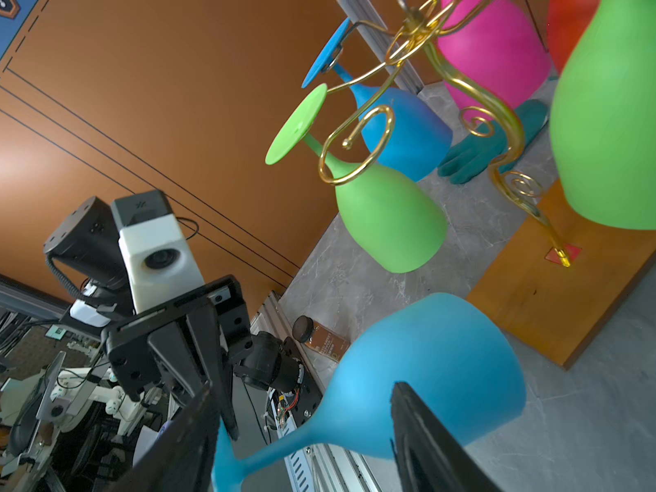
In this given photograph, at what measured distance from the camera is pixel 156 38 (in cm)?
55.9

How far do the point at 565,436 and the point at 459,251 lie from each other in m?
0.241

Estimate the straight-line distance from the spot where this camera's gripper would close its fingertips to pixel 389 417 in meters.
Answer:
0.078

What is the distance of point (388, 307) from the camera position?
51.1 centimetres

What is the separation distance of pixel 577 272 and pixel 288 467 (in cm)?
50.7

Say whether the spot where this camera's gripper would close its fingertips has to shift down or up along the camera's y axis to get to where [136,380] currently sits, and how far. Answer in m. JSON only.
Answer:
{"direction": "down", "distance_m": 0.044}

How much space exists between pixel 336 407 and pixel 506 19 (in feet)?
1.073

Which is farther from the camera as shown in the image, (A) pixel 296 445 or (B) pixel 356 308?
(B) pixel 356 308

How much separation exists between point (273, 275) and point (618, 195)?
76.0 cm

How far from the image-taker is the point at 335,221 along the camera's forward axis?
0.788m

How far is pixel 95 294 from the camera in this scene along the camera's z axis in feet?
0.829

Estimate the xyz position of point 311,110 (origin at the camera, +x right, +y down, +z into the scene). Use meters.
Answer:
(-0.015, -0.103, 0.221)

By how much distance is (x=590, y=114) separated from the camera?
0.152 m

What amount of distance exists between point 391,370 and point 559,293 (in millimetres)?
280

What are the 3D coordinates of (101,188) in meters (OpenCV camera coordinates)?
(-0.526, -0.125, 0.590)

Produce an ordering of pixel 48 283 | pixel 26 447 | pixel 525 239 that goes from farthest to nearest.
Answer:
1. pixel 48 283
2. pixel 26 447
3. pixel 525 239

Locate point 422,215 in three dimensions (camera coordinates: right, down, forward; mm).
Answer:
(85, -26, 260)

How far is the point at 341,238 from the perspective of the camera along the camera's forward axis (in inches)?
28.49

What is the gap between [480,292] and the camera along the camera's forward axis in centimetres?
39.1

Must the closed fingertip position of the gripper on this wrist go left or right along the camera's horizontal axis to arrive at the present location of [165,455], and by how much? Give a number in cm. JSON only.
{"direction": "left", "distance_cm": 2.8}

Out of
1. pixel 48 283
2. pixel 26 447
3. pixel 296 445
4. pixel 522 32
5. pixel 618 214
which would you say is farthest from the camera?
pixel 48 283

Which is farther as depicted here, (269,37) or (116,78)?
(269,37)

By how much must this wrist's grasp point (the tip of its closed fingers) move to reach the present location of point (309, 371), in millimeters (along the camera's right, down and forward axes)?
(-32, 190, 472)

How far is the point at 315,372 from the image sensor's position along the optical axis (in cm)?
56.0

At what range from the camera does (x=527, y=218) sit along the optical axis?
39.5 cm

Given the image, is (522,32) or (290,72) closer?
(522,32)

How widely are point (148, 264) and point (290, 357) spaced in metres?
0.467
